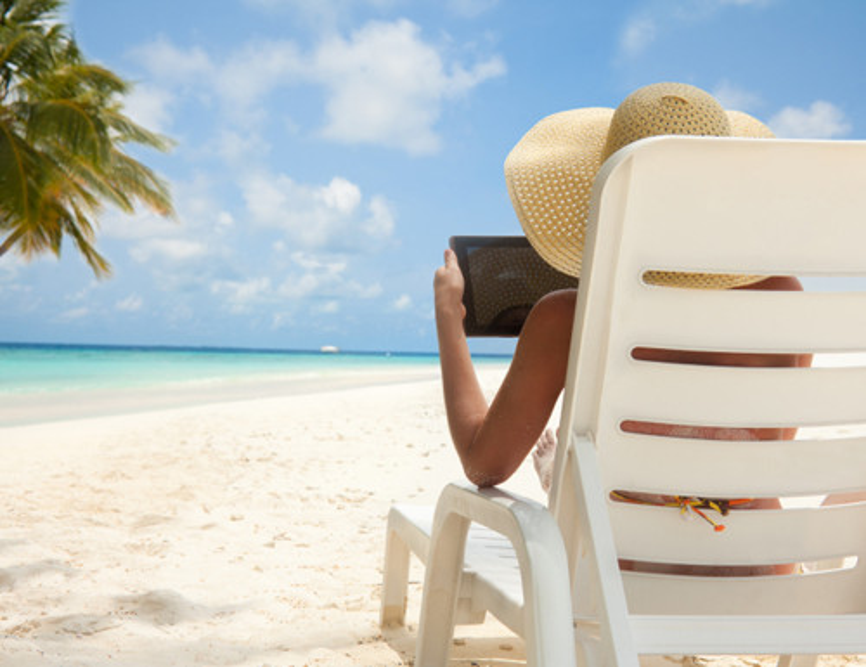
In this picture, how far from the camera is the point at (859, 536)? 165 cm
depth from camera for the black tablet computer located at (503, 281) 215 cm
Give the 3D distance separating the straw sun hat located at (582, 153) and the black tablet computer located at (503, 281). 47 cm
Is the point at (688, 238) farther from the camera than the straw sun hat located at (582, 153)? no
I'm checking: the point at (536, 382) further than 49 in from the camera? yes
